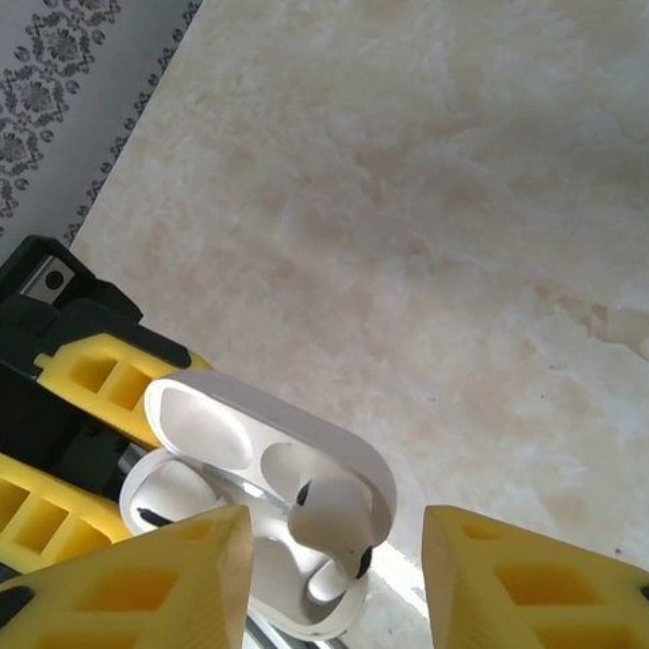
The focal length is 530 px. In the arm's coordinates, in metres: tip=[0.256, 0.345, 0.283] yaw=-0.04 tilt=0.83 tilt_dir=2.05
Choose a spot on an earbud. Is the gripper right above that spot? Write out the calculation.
Earbud: pixel (329, 519)
Where the gripper would land: (353, 527)
Offset right in the image ≈ -0.004 m
Offset up in the image ≈ 0.002 m
Image right, in the arm's axes = (cos(yaw), sin(yaw)) = (cos(-0.04), sin(-0.04)) = (0.999, -0.040)
Image up, in the arm's axes = (-sin(yaw), cos(yaw)) = (0.040, 0.999)
Move = offset right × image right + offset up × image up = -0.004 × (0.999, -0.040) + 0.002 × (0.040, 0.999) = (-0.004, 0.002) m
Goal = tip + move = (0.256, 0.345) + (-0.004, 0.002) = (0.252, 0.347) m
Length of the move = √((-0.004)² + 0.002²) = 0.004 m
Lined up (within 0.02 m)? 0.004 < 0.02, so yes
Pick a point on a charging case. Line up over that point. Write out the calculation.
Charging case: pixel (254, 446)
Where the gripper would land: (353, 527)
Offset right in the image ≈ -0.021 m
Offset up in the image ≈ 0.015 m
Image right, in the arm's axes = (cos(yaw), sin(yaw)) = (cos(-0.04), sin(-0.04)) = (0.999, -0.040)
Image up, in the arm's axes = (-sin(yaw), cos(yaw)) = (0.040, 0.999)
Move = offset right × image right + offset up × image up = -0.021 × (0.999, -0.040) + 0.015 × (0.040, 0.999) = (-0.020, 0.016) m
Goal = tip + move = (0.256, 0.345) + (-0.020, 0.016) = (0.236, 0.361) m
Length of the move = √((-0.020)² + 0.016²) = 0.026 m
Lined up before moving (within 0.02 m)? 0.026 ≥ 0.02, so no
